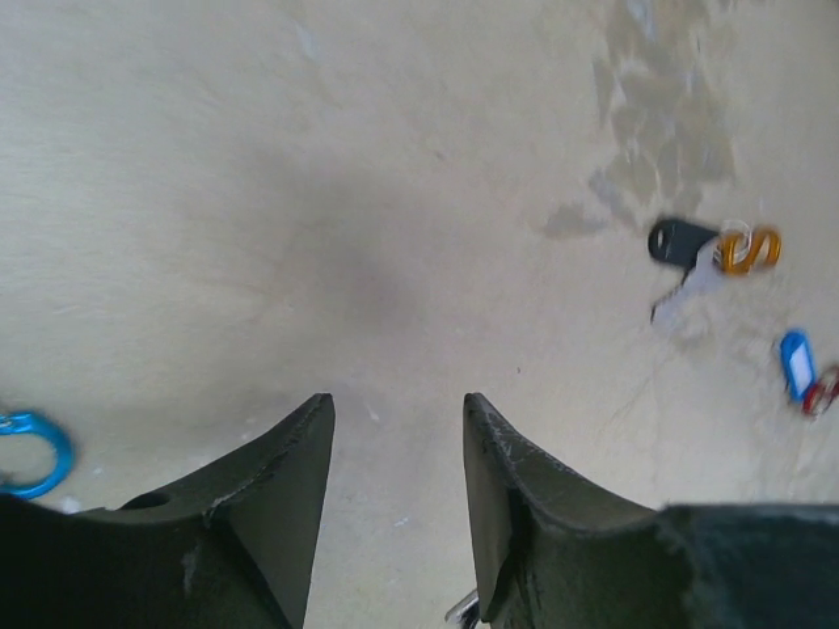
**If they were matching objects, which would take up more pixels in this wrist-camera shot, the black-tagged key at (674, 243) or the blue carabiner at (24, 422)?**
The blue carabiner.

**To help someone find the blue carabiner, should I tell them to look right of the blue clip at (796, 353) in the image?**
No.

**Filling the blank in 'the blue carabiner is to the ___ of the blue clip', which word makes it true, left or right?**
Left.

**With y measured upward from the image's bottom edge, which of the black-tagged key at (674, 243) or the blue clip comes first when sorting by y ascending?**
The blue clip.

